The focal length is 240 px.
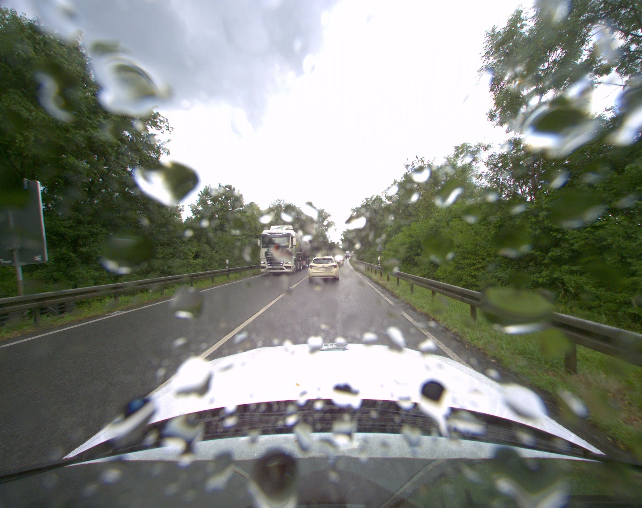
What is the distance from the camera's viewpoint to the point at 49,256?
19.7 feet

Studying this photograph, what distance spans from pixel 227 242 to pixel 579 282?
21548mm

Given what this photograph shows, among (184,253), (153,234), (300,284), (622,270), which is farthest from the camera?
(184,253)

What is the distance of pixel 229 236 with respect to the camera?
1018 inches

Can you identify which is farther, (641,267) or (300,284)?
(300,284)

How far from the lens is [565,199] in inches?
279

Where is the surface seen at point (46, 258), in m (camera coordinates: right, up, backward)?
(-6.94, -0.13, -5.98)

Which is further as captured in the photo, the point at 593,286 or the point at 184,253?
the point at 184,253

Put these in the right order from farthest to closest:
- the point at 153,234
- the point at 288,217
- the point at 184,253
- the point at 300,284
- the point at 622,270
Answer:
the point at 288,217
the point at 184,253
the point at 153,234
the point at 300,284
the point at 622,270

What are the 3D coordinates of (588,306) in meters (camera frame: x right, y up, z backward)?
(6.13, -1.24, -5.59)

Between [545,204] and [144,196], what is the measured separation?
51.9 feet

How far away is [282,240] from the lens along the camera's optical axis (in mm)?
21103

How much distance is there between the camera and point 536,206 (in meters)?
7.04

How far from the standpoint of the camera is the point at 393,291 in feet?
30.7

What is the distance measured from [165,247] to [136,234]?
261 centimetres

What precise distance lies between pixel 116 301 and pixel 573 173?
1604cm

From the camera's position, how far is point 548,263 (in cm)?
699

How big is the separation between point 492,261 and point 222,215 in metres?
26.0

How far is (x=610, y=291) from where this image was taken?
17.5 ft

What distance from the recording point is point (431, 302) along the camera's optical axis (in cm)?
672

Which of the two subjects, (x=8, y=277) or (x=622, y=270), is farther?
(x=8, y=277)

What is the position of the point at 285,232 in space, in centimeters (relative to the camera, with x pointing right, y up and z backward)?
(-323, 159, -1926)

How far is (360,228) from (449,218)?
2788 cm
